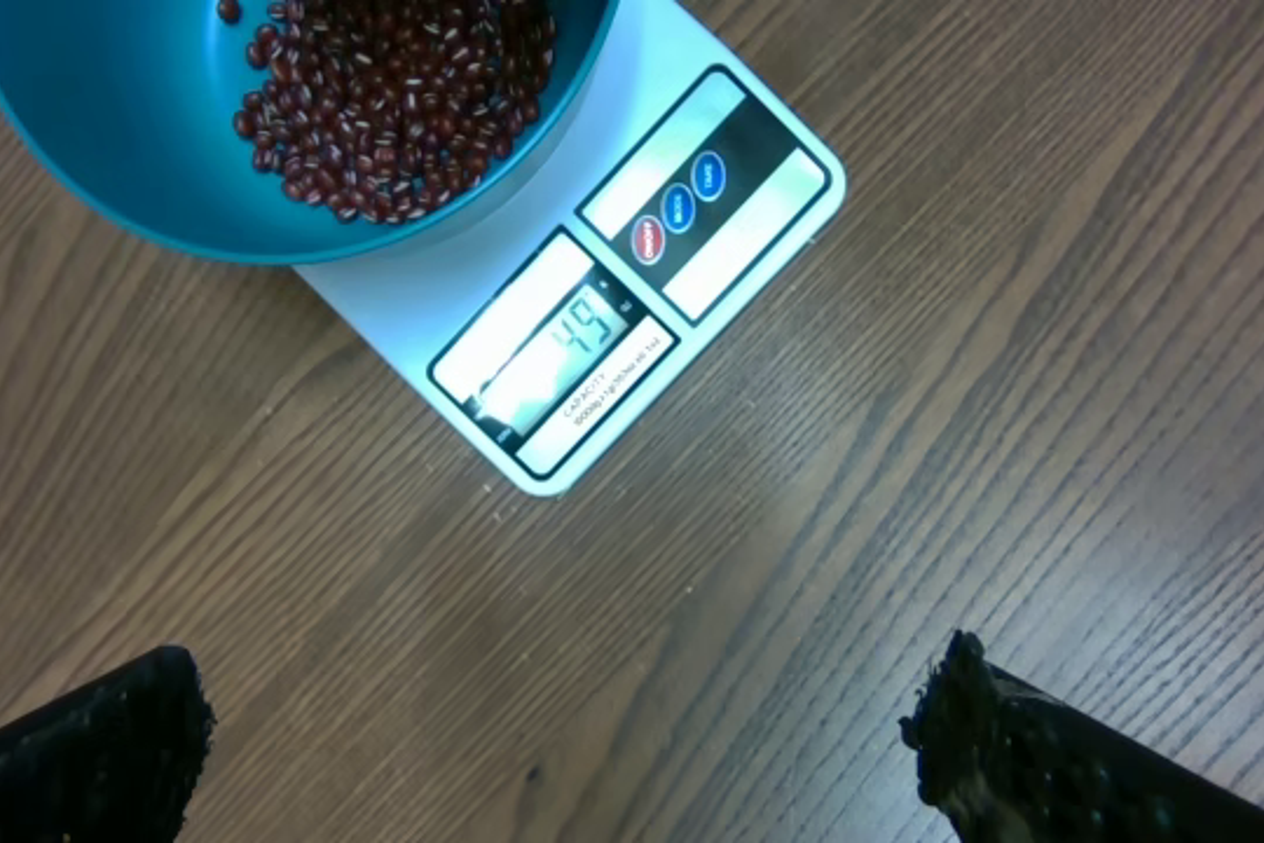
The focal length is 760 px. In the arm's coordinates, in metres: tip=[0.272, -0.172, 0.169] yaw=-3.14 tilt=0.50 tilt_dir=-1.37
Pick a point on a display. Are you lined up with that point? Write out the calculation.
Display: pixel (565, 347)
Spot straight below the gripper: (628, 535)
Error right in the picture ≈ -0.020 m
Error up in the picture ≈ 0.064 m
Picture right, in the arm's axes = (cos(yaw), sin(yaw)) = (cos(-3.14), sin(-3.14)) = (-1.000, -0.002)
Picture up, in the arm's axes = (-sin(yaw), cos(yaw)) = (0.002, -1.000)
Move = error right × picture right + error up × picture up = -0.020 × (-1.000, -0.002) + 0.064 × (0.002, -1.000) = (0.020, -0.064) m
Goal = tip + move = (0.272, -0.172) + (0.020, -0.064) = (0.292, -0.236) m
Distance to move = √(0.020² + (-0.064)²) = 0.067 m
Lined up (within 0.02 m)? 0.067 ≥ 0.02, so no
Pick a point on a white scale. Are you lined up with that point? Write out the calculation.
White scale: pixel (729, 174)
Spot straight below the gripper: (628, 535)
Error right in the picture ≈ 0.033 m
Error up in the picture ≈ 0.121 m
Picture right, in the arm's axes = (cos(yaw), sin(yaw)) = (cos(-3.14), sin(-3.14)) = (-1.000, -0.002)
Picture up, in the arm's axes = (-sin(yaw), cos(yaw)) = (0.002, -1.000)
Move = error right × picture right + error up × picture up = 0.033 × (-1.000, -0.002) + 0.121 × (0.002, -1.000) = (-0.033, -0.121) m
Goal = tip + move = (0.272, -0.172) + (-0.033, -0.121) = (0.239, -0.293) m
Distance to move = √((-0.033)² + (-0.121)²) = 0.125 m
Lined up (within 0.02 m)? 0.125 ≥ 0.02, so no
